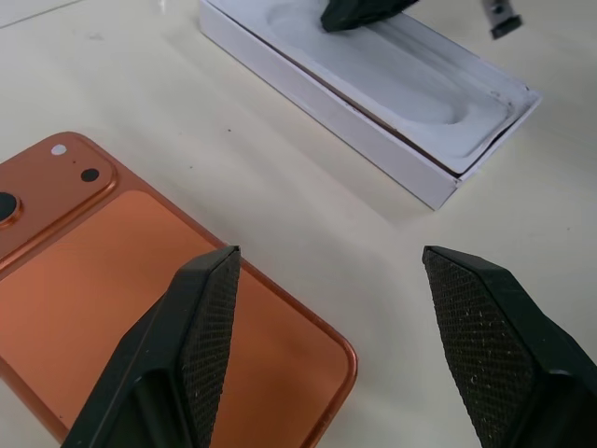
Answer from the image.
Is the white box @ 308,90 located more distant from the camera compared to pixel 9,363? yes
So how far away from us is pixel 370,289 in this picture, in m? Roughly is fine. Around 0.15m.
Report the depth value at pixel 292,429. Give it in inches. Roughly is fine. Its depth is about 4in.
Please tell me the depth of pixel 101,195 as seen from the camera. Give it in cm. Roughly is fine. That's 15cm.
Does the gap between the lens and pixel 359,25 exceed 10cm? yes
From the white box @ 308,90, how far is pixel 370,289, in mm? They're about 109mm apart.
